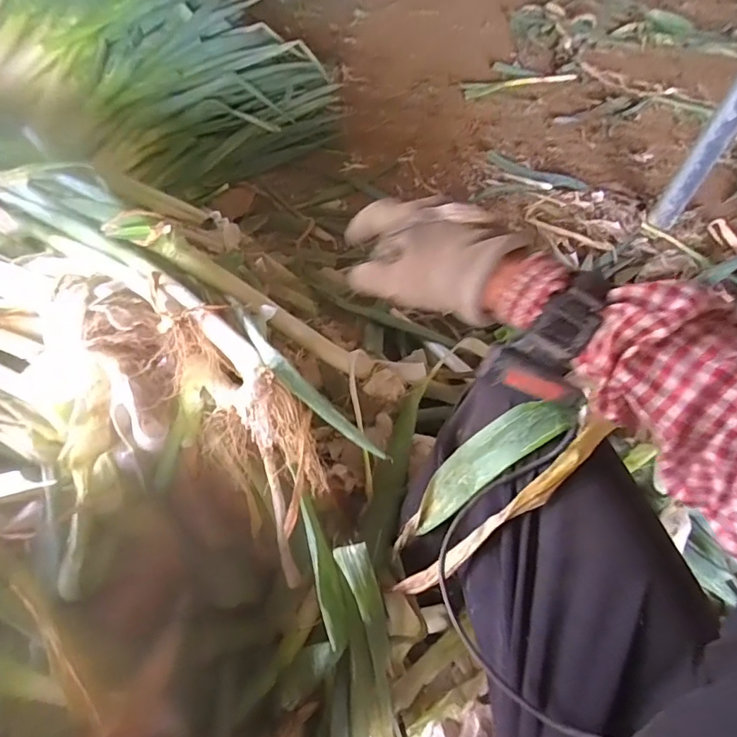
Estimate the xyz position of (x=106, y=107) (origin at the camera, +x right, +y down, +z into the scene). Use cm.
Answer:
(-55.6, -55.0, 111.7)

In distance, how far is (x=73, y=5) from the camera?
112.8cm

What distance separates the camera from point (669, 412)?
0.315 m

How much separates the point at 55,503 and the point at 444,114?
151.7cm

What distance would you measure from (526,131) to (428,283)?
4.630ft

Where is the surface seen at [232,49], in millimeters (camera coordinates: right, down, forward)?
(-337, -783, 1321)

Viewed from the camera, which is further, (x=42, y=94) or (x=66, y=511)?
(x=42, y=94)

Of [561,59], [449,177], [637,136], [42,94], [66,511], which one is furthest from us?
[561,59]

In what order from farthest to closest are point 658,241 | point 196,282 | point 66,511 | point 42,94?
point 658,241 → point 42,94 → point 196,282 → point 66,511

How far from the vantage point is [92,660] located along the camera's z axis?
44.4 centimetres

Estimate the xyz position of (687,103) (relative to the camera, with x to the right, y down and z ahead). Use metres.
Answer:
(1.059, -0.877, 1.829)

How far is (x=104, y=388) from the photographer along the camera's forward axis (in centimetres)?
57.8

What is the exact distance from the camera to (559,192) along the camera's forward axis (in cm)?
141.2

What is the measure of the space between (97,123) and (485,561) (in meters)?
1.150

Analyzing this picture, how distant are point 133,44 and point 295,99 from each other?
1.303 ft

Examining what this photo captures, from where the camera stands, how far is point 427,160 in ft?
4.778

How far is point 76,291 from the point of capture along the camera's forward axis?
0.605m

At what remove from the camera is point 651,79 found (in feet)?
6.373

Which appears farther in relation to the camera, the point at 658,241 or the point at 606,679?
the point at 658,241

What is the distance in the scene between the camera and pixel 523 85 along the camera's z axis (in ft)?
5.795

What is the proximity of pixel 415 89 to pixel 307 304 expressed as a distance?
3.684 feet

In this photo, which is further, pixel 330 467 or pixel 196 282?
pixel 196 282

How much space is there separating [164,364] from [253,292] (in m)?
0.171
